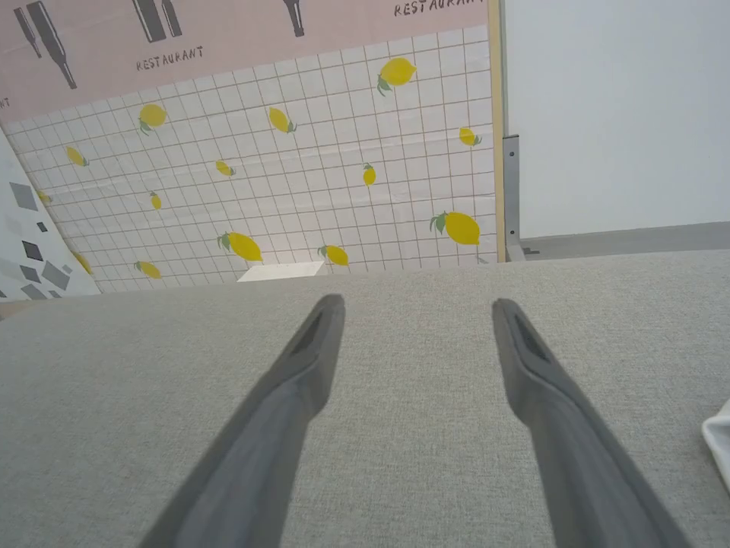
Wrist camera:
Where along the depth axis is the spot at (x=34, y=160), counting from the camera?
That's 1.09 m.
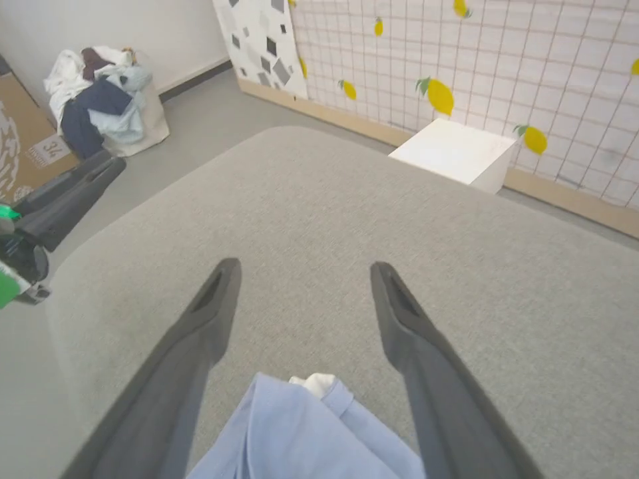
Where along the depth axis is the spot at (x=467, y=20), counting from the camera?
That's 0.75 m.
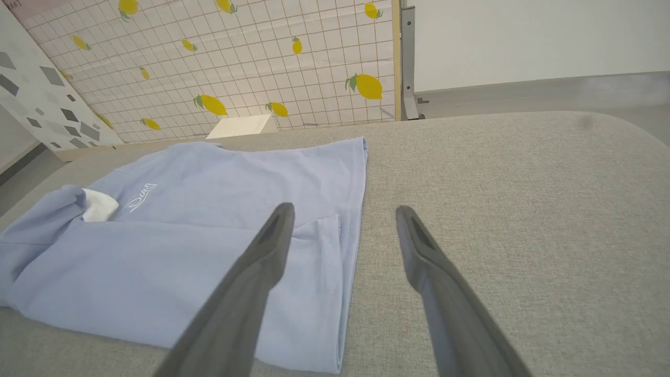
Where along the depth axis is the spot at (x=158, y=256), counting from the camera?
That's 0.28 m.
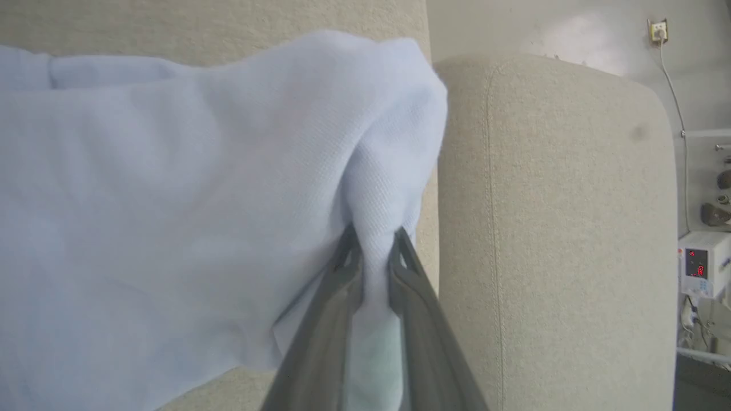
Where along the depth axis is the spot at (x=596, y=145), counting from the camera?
That's 0.37 m.
